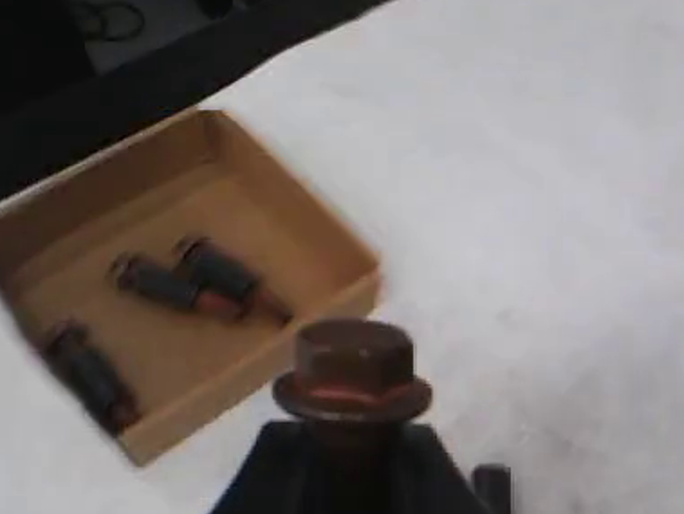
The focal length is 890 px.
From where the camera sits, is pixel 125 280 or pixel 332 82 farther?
pixel 332 82

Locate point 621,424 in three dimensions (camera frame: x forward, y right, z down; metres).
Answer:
(0.440, 0.136, 0.082)

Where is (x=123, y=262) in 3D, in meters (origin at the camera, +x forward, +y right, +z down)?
(0.486, -0.119, 0.003)

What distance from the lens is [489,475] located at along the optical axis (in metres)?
0.41

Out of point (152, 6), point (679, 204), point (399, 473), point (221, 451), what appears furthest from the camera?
point (152, 6)

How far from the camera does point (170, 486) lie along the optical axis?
41.7 cm

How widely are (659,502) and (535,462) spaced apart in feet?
0.19

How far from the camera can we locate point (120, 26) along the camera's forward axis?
160.2 cm

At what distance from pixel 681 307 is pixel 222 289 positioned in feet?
0.80

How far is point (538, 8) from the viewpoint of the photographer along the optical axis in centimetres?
62.0

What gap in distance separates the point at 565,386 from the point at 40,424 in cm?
25.9

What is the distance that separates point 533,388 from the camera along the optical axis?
1.477 feet

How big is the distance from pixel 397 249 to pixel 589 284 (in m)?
0.10

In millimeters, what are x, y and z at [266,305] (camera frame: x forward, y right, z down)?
(472, -40, 26)

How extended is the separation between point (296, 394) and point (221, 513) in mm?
21

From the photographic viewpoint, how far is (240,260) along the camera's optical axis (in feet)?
1.60

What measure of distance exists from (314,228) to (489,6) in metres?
0.23

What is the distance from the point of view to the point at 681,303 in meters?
0.48

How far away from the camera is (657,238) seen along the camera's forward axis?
50.7cm

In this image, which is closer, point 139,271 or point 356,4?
point 139,271

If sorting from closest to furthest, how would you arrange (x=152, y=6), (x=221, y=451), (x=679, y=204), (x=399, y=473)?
(x=399, y=473), (x=221, y=451), (x=679, y=204), (x=152, y=6)

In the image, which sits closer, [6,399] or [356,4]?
[6,399]

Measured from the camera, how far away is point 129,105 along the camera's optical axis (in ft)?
1.83
